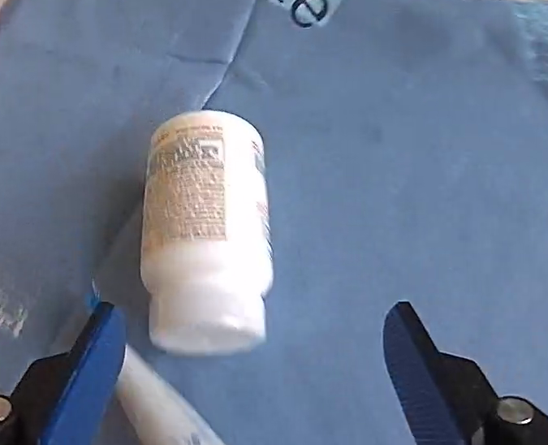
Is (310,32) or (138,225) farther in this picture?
(310,32)

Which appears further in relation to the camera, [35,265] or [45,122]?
[45,122]

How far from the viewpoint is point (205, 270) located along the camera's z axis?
15.7cm

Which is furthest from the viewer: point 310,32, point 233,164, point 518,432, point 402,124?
point 310,32

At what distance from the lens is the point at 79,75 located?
0.885ft

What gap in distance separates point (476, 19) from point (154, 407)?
223mm

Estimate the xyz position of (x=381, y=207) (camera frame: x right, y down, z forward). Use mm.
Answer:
(44, -6, 202)

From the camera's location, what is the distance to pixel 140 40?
0.270 meters

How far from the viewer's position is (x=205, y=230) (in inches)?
6.35

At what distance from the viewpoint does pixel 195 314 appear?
0.516 ft

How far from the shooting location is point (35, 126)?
10.27 inches

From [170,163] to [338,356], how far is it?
93 millimetres

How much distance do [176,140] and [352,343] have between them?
0.099 m

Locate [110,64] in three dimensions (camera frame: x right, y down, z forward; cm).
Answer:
(-9.4, -9.0, 26.8)

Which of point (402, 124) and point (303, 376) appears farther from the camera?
point (402, 124)

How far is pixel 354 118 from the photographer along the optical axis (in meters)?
0.222

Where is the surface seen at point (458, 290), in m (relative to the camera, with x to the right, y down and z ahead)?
(0.070, 0.026, 0.180)

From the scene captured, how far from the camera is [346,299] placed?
18.7 centimetres

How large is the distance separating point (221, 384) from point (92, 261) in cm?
8.2

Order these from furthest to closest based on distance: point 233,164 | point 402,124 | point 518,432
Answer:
point 402,124, point 233,164, point 518,432

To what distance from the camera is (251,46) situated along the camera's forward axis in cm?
25.0

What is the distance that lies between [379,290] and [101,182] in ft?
0.460

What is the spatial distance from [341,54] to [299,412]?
0.165m
